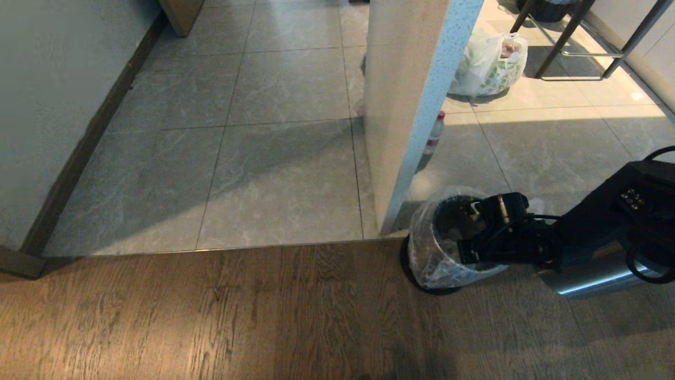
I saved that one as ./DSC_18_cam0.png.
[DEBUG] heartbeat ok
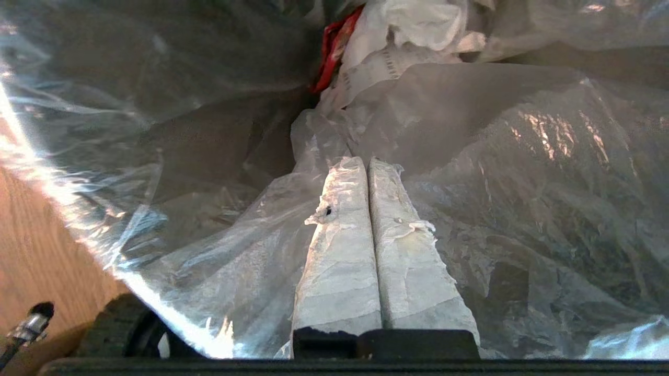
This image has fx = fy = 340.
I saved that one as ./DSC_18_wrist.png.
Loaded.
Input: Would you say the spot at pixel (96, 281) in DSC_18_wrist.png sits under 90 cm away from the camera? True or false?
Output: True.
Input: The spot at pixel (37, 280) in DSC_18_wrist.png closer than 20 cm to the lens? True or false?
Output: False.
